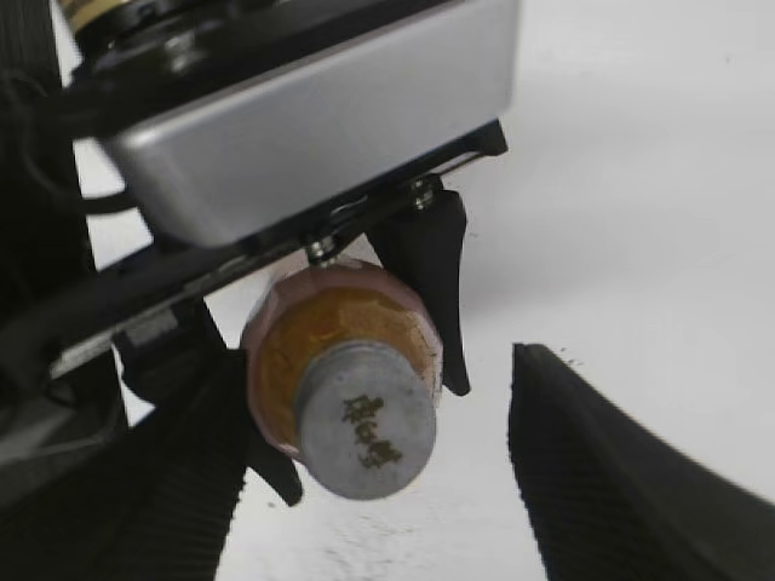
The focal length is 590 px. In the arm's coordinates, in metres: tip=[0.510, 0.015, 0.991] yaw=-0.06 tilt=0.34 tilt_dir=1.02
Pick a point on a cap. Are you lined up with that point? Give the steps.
Cap: at (366, 419)
Spot straight below the gripper: (384, 393)
Gap right in the picture ≈ -0.004 m
Gap up in the picture ≈ -0.004 m
Picture right, in the arm's axes = (cos(yaw), sin(yaw)) = (cos(-0.06), sin(-0.06)) = (0.998, -0.060)
Picture up, in the arm's axes = (-sin(yaw), cos(yaw)) = (0.060, 0.998)
Move = gap right × picture right + gap up × picture up = -0.004 × (0.998, -0.060) + (-0.004) × (0.060, 0.998) = (-0.004, -0.004) m
Target = tip + move = (0.510, 0.015) + (-0.004, -0.004) = (0.506, 0.011) m
Distance to move = √((-0.004)² + (-0.004)²) = 0.006 m
Lined up (within 0.02 m)? 0.006 < 0.02, so yes
